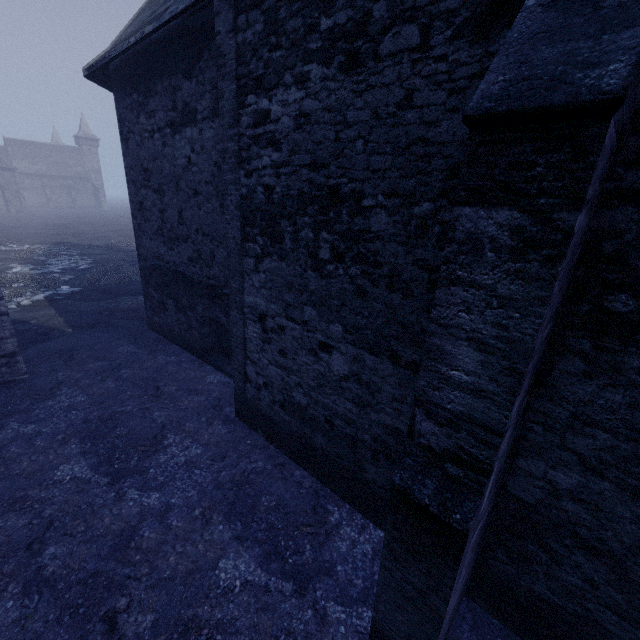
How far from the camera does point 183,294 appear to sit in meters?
8.55

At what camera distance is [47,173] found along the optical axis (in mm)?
66812

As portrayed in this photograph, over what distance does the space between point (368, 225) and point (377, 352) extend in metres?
1.47

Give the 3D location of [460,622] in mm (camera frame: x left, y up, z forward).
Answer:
(-1556, -3349, 3543)

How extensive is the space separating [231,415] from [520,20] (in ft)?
22.4

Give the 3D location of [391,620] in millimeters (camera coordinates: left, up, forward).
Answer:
(-678, -2850, 3035)

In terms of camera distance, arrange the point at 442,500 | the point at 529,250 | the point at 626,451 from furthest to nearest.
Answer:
the point at 626,451, the point at 442,500, the point at 529,250

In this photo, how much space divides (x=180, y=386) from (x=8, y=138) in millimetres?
90034

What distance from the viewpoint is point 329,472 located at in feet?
16.4

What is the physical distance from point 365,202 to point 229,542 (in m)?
4.62

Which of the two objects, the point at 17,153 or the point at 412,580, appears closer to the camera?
the point at 412,580

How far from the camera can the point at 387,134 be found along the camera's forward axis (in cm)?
315

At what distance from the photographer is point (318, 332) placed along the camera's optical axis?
14.6ft

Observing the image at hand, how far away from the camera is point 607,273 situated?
230cm

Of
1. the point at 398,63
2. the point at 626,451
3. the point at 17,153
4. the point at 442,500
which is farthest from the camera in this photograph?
the point at 17,153

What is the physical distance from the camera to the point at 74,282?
1573cm

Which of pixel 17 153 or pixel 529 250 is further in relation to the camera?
pixel 17 153

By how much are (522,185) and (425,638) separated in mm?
3647

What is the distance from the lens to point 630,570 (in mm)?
2621

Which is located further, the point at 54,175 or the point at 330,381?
the point at 54,175

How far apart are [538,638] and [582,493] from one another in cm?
189

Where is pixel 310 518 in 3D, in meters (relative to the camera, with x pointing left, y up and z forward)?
(0.14, -2.86, 4.62)

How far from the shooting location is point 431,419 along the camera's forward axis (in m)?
2.35
